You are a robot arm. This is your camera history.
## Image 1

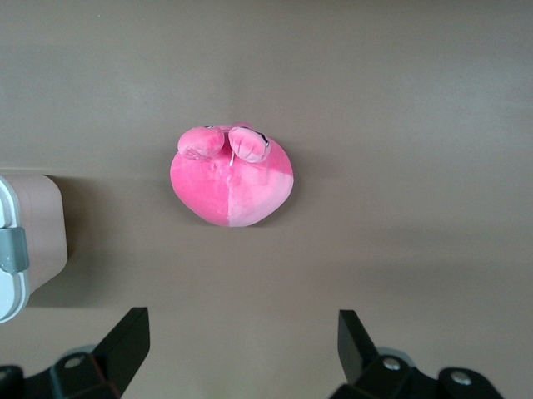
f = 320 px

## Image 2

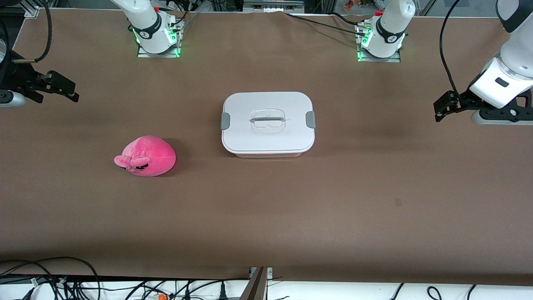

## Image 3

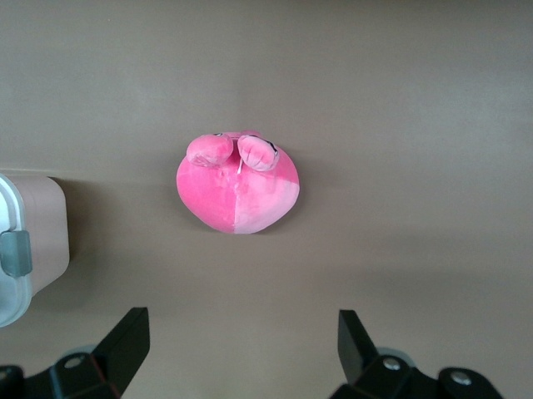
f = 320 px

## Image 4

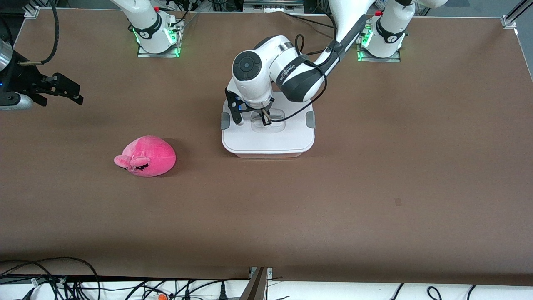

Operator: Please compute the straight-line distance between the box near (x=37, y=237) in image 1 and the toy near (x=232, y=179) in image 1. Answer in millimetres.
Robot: 338
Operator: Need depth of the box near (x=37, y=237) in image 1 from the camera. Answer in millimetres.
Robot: 506
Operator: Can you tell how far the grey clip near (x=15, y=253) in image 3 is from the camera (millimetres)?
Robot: 435
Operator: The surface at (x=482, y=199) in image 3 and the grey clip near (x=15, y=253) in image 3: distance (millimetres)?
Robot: 735
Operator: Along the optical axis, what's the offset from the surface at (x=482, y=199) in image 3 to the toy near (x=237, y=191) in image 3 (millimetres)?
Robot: -127
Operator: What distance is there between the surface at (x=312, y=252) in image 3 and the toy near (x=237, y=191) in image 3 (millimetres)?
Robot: 222
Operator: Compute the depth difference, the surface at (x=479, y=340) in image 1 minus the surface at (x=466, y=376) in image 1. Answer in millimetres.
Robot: 508
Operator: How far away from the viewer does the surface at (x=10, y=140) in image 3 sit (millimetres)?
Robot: 576
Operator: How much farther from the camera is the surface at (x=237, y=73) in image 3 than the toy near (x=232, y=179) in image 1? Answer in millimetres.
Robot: 112
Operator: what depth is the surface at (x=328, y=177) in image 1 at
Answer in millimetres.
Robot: 567
